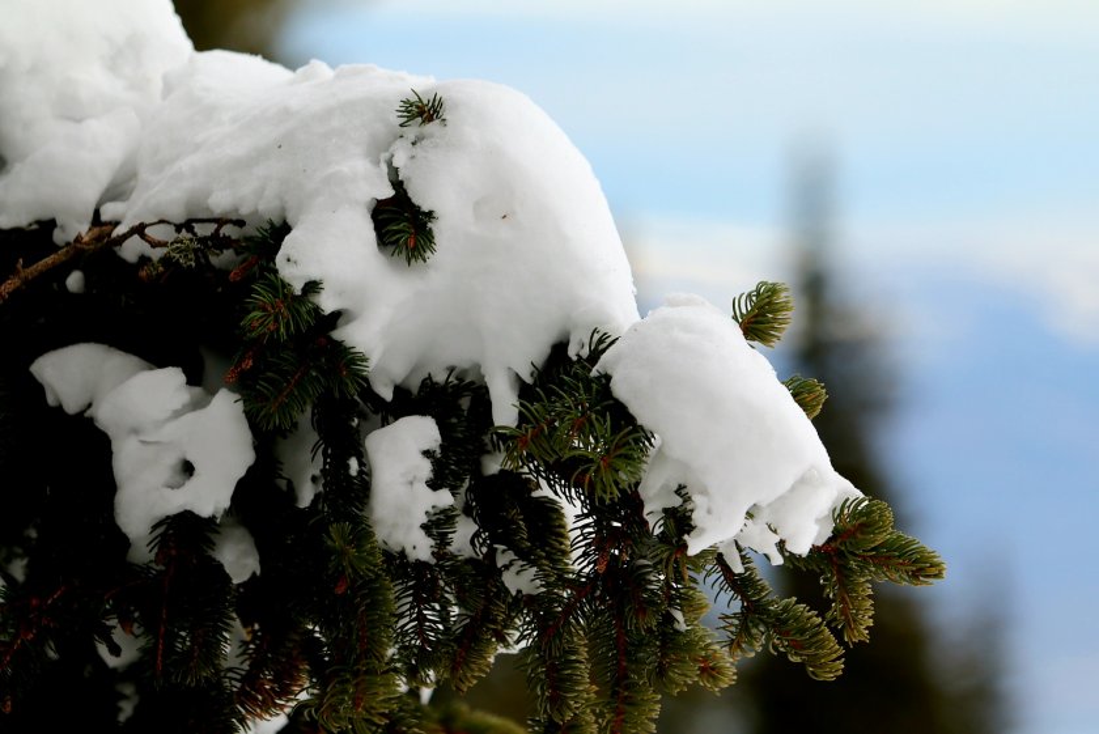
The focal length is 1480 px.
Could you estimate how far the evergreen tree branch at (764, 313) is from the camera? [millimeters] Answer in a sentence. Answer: The evergreen tree branch at (764, 313) lies at roughly 1057 mm from the camera.
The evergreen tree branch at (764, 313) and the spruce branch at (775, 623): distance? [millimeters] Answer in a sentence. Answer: A straight line from the evergreen tree branch at (764, 313) to the spruce branch at (775, 623) would be 223 mm long.
